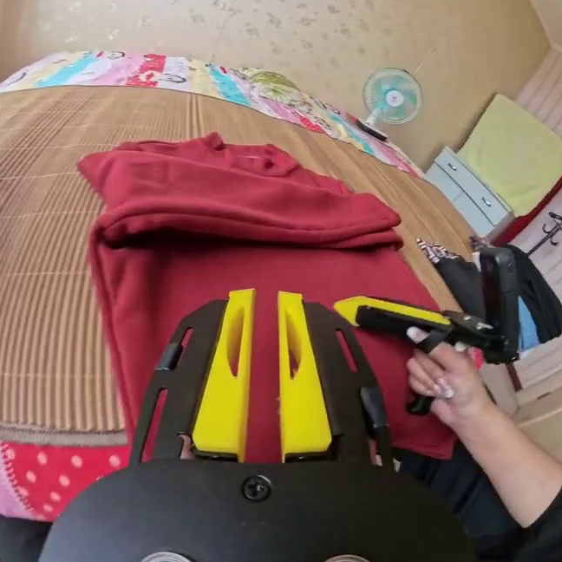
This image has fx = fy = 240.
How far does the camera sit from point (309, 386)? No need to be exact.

76 mm from the camera.

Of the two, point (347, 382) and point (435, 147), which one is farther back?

The more distant is point (435, 147).

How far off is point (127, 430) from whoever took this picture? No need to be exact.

It's 130 mm away.

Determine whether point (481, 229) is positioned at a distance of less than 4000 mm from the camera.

Yep

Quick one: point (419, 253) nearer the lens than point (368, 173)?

Yep

